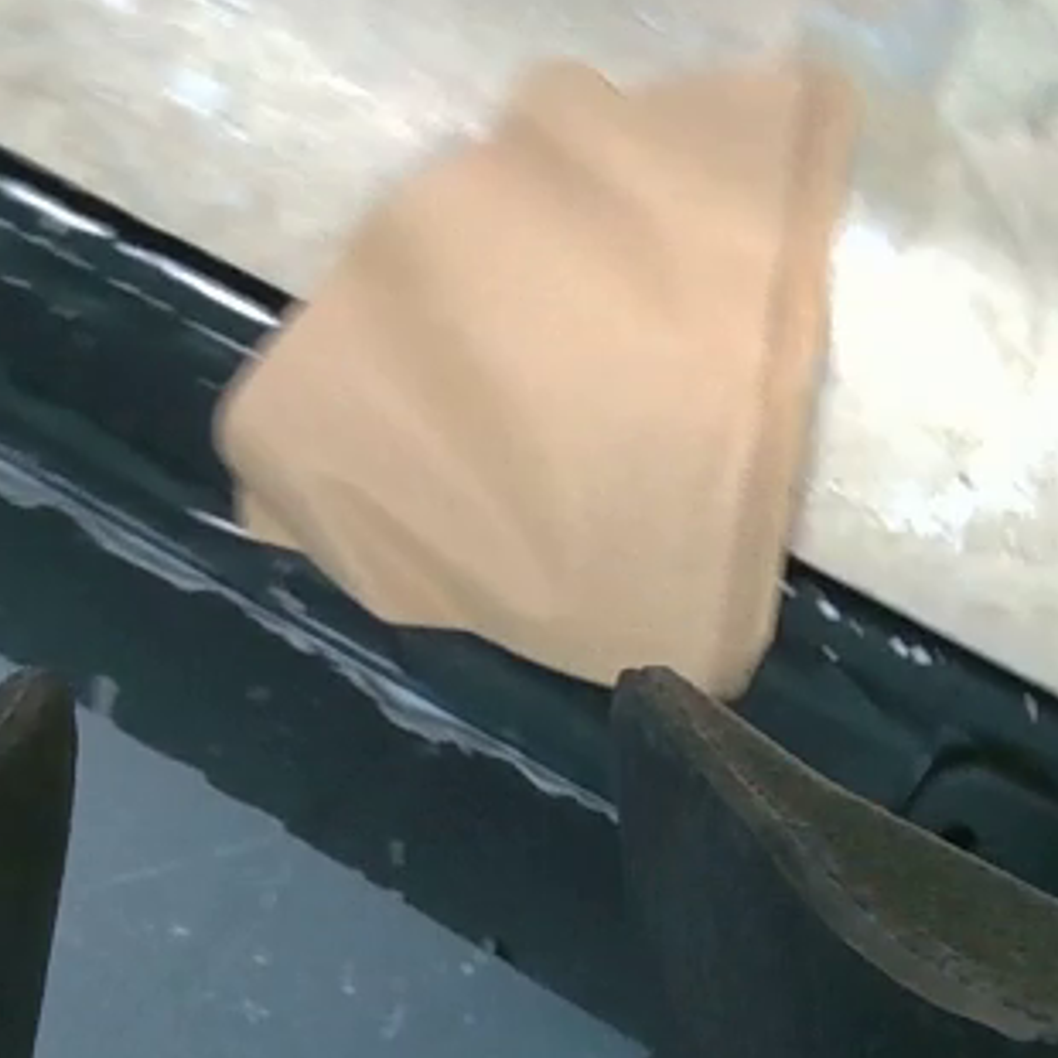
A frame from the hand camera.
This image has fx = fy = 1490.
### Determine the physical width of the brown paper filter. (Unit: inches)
approx. 3.8 in

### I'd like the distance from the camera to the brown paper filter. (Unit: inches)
approx. 10.9 in

